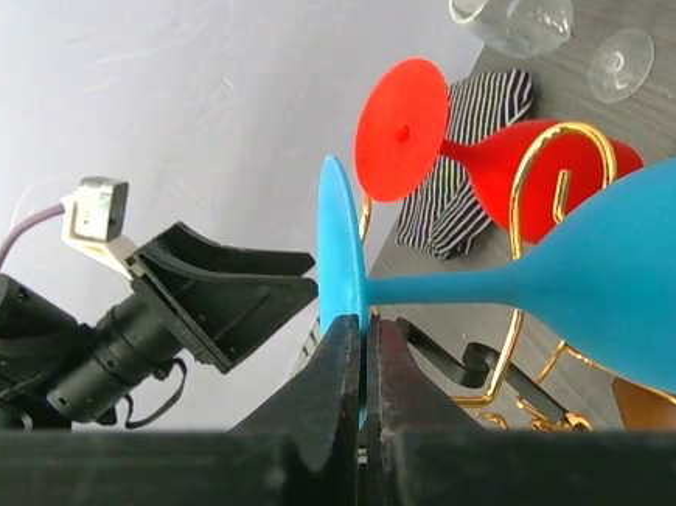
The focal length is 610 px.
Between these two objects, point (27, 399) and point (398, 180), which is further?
point (27, 399)

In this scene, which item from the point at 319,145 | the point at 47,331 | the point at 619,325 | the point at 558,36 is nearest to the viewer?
the point at 619,325

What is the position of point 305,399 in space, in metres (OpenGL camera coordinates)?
(-0.005, -0.022, -0.091)

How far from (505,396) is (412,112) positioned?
37.2 cm

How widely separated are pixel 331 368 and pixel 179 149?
0.69 m

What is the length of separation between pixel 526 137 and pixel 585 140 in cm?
3.2

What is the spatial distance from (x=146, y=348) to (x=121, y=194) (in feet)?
0.36

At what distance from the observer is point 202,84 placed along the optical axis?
714 millimetres

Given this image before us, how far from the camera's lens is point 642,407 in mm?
443

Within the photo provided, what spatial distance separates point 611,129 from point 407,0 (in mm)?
320

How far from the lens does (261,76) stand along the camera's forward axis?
73.0 cm

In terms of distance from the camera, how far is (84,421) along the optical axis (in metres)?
0.47

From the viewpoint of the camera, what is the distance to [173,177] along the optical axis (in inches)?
30.14

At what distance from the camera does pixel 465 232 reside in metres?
0.65

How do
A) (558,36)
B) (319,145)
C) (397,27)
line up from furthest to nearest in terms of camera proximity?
1. (319,145)
2. (397,27)
3. (558,36)

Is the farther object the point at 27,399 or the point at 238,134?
the point at 238,134

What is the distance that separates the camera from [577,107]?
57.6 cm

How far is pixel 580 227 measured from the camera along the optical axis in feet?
0.49

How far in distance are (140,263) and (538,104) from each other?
434 mm

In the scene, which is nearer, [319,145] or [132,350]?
[132,350]

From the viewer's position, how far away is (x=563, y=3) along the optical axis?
47.4 centimetres

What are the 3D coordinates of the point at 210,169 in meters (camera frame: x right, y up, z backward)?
(-0.158, 0.104, -0.774)

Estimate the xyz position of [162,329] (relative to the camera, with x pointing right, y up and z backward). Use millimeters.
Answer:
(-123, -54, -436)
